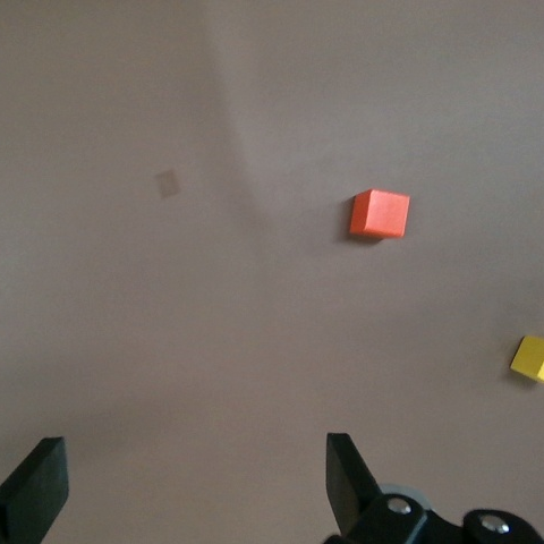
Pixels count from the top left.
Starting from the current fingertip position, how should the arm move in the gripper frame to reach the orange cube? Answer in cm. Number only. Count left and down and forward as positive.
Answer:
-19.1, -10.4, 36.0
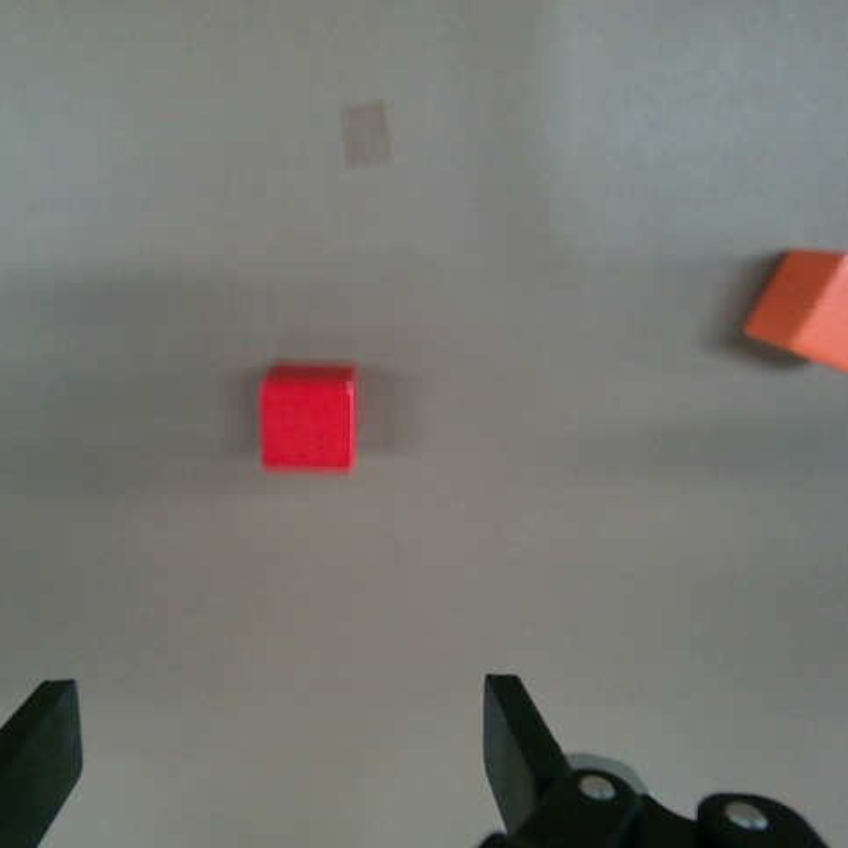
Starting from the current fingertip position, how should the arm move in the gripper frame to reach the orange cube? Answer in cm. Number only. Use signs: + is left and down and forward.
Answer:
-24.9, -10.5, 17.6
